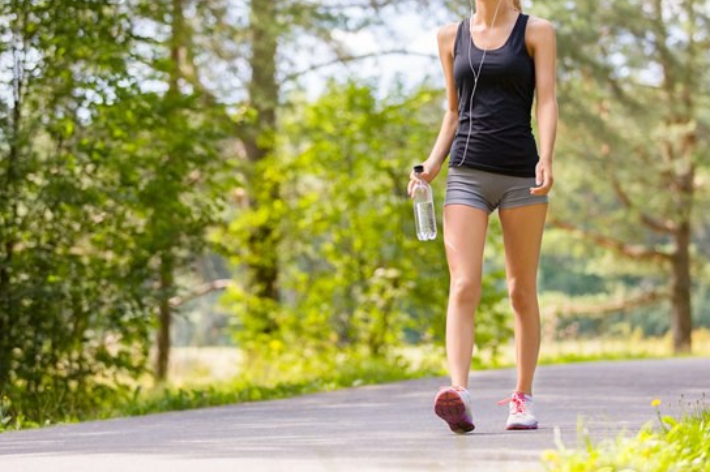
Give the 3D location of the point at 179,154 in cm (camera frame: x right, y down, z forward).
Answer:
(-161, -75, 2315)

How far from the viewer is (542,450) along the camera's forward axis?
401 inches

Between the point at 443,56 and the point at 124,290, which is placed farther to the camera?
the point at 124,290

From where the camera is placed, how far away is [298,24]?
109 feet

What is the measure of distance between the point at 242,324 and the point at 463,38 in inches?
739

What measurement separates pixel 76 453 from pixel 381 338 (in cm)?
1729

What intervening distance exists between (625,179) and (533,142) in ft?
114

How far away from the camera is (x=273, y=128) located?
105ft

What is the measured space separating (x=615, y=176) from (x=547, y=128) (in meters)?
34.5

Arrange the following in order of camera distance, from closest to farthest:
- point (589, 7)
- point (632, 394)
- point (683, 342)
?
point (632, 394)
point (589, 7)
point (683, 342)

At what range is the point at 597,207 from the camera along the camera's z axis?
5420 centimetres

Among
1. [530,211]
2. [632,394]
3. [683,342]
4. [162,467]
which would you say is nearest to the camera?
[162,467]

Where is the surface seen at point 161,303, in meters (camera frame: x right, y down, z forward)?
(-1.72, 0.60, 22.50)

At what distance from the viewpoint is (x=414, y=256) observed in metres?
28.1

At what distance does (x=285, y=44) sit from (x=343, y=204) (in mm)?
7322

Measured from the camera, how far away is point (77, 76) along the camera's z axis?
2176cm

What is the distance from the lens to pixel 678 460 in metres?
9.75

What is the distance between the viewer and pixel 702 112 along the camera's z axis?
52413 millimetres

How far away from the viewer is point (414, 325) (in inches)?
1107

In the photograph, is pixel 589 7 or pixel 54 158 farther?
pixel 589 7

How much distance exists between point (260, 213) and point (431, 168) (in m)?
17.6

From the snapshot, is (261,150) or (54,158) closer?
(54,158)

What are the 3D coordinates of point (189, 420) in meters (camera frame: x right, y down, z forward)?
(-0.97, 1.09, 14.94)
